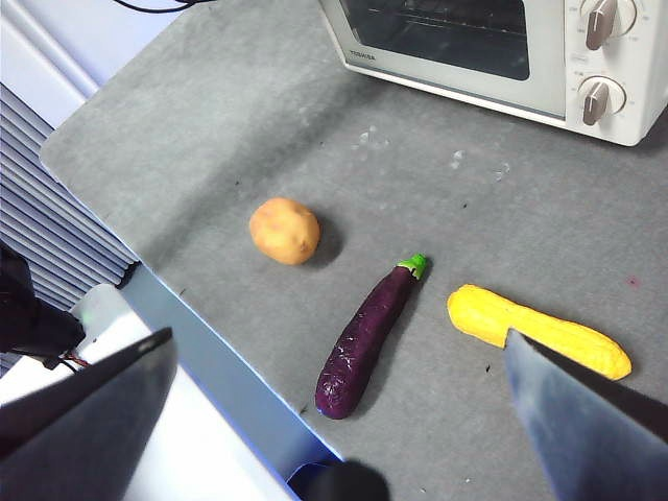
distance camera to the cream-white Toshiba oven:
42.3 cm.
the tan-orange potato at [284, 231] offset from gripper (L/R):
Left: 5.6 cm.
Camera frame vertical offset sign from the gripper's centerline for the cream-white Toshiba oven:
Up.
jaw tip to the dark purple sweet potato at [367, 338] distance:
26.5 cm.
lateral correction for the cream-white Toshiba oven:
Right: 13.4 cm.
the tan-orange potato at [284, 231] ahead of fingertips along the tool axis:
31.7 cm.
